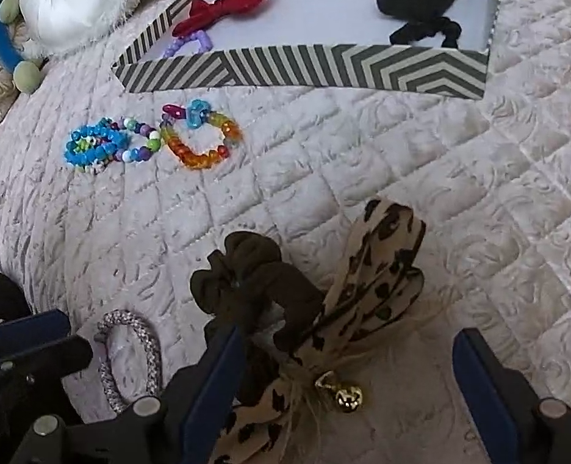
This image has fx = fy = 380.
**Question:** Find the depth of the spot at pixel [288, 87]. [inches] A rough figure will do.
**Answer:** Roughly 10 inches from the viewpoint.

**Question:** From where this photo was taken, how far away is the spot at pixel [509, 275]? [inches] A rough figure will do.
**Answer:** Looks like 5 inches.

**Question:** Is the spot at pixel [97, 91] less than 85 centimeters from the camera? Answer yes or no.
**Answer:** yes

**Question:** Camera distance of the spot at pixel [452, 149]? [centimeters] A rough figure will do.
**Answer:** It's 18 centimeters away.

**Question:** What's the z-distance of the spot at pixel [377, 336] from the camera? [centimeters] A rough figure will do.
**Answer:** The camera is 14 centimeters from the spot at pixel [377, 336].

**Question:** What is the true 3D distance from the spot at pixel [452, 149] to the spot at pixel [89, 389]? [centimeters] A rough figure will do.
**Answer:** I'd say 25 centimeters.

